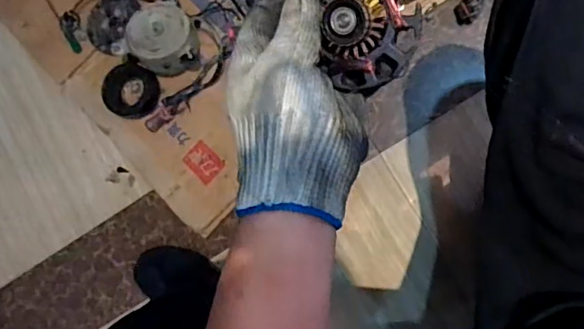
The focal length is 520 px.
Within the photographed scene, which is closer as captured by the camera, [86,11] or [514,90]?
[514,90]

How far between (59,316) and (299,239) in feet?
2.524

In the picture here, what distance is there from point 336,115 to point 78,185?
0.777 m

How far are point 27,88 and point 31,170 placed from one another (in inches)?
5.95

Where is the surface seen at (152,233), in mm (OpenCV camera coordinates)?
(-228, 114, 897)

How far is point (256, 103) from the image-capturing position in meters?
0.268

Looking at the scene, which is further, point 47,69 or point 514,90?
point 47,69

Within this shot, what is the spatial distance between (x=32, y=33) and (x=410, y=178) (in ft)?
2.400

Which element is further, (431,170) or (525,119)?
(431,170)

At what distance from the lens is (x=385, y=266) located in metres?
0.793

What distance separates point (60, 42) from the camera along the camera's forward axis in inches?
37.88

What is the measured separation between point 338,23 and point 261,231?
12.0cm

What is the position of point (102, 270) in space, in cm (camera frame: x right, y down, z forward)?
(-31.0, 17.6, 90.9)

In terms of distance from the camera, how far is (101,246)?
0.915 m

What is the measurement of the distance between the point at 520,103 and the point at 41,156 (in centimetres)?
85.3

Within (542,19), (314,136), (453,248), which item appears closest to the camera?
(314,136)

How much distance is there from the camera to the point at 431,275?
30.58 inches

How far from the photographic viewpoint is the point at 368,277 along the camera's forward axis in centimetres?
79.2

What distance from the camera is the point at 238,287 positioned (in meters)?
0.276

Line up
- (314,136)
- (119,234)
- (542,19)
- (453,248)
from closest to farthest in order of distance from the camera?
1. (314,136)
2. (542,19)
3. (453,248)
4. (119,234)

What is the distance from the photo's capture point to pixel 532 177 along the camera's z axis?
0.419 meters

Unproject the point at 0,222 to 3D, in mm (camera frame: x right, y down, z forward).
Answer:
(-513, 101, 986)

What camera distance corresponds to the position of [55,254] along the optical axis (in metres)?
0.929
